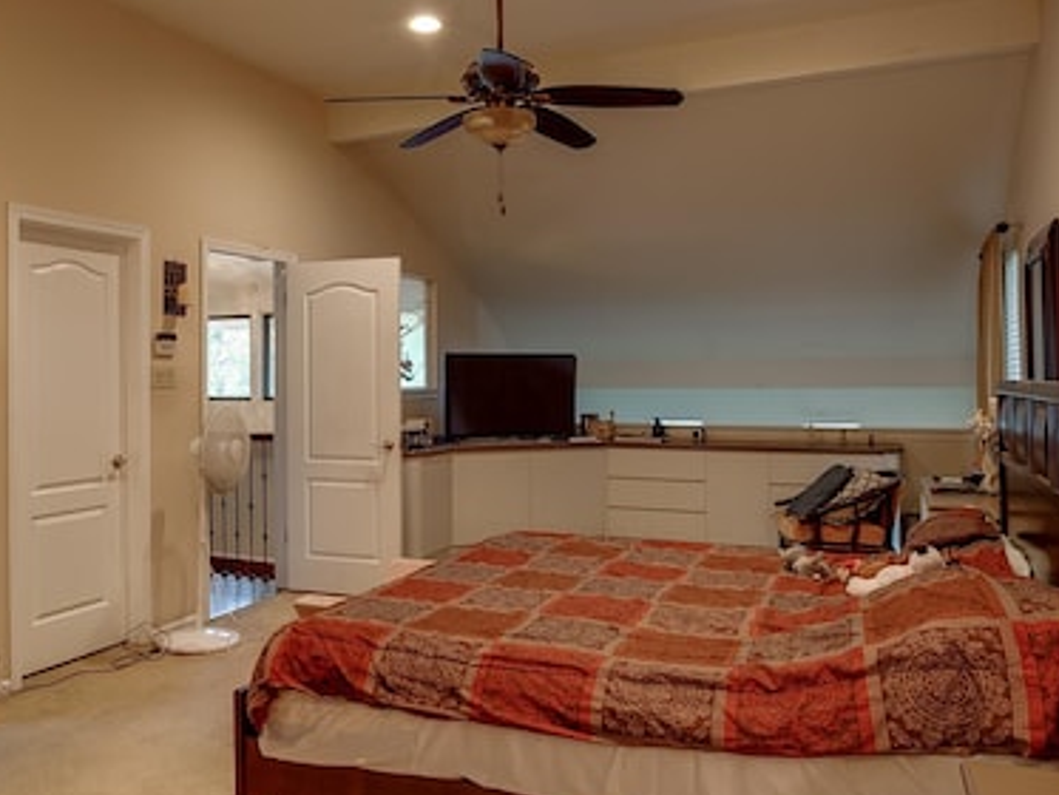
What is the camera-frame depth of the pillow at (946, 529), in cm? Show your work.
Opposite edges: (905, 542), (999, 530)
Real span across the line of sight ≈ 32.6 cm
Span in the image = sqrt((999 - 905)^2 + (542 - 530)^2) = 95 px
Focal length ≈ 890 px
Depth = focal length * real span / span in the image = 890 * 32.6 / 95 = 305.4 cm
